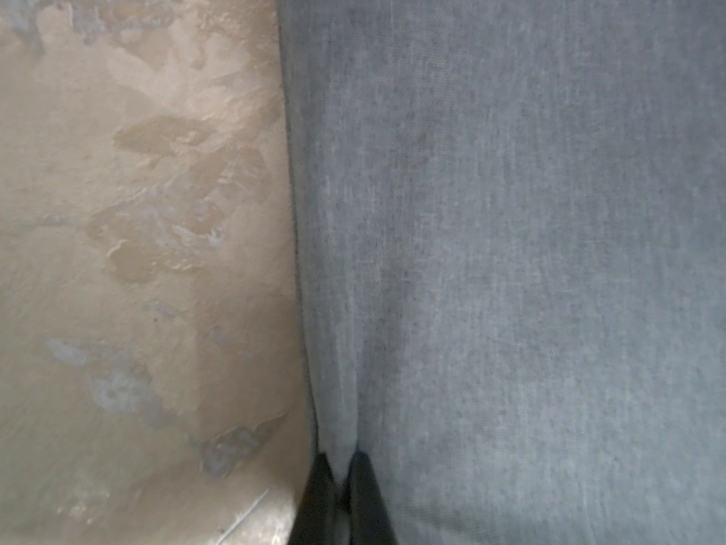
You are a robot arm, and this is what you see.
### Depth to pixel (697, 8), please.
Its depth is about 0.106 m.

### Please give distance of pixel (698, 48) from pixel (647, 433).
Somewhere around 0.104 m.

### Quick one: depth of pixel (39, 515)?
The depth is 0.097 m.

### please estimate depth for pixel (132, 116)
0.112 m or so.

### Next, the distance between pixel (545, 472) and pixel (39, 515).
Best guess: 0.140 m.

### Depth of pixel (545, 472) from the viewer?
Approximately 0.092 m.

